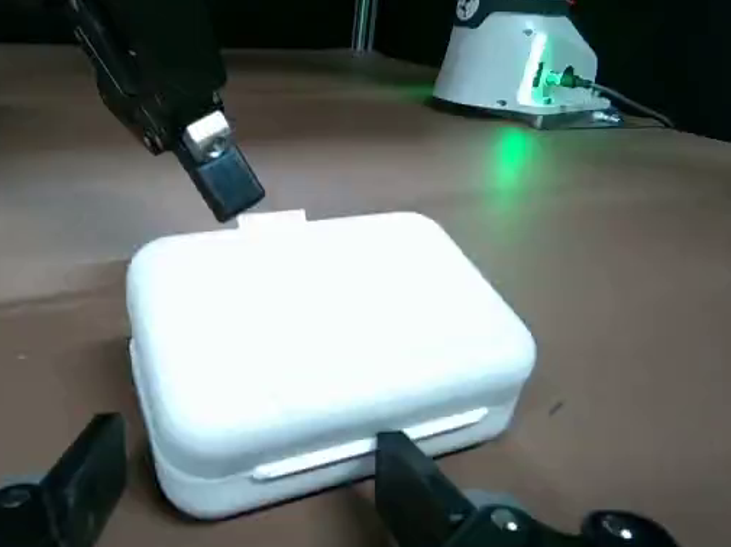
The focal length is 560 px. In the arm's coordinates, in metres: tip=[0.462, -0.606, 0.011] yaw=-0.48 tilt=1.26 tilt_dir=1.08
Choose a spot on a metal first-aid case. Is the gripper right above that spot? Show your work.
Metal first-aid case: at (293, 337)
Where the gripper would land: (255, 433)
Error right in the picture ~ 0.009 m
Error up in the picture ~ 0.001 m
Picture right, in the arm's axes = (cos(yaw), sin(yaw)) = (cos(-0.48), sin(-0.48)) = (0.887, -0.462)
Picture up, in the arm's axes = (-sin(yaw), cos(yaw)) = (0.462, 0.887)
Move = error right * picture right + error up * picture up = 0.009 * (0.887, -0.462) + 0.001 * (0.462, 0.887) = (0.008, -0.003) m
Goal = tip + move = (0.462, -0.606) + (0.008, -0.003) = (0.470, -0.609) m
Distance to move = sqrt(0.008**2 + (-0.003)**2) = 0.009 m
Lined up (within 0.02 m)? 0.009 < 0.02, so yes
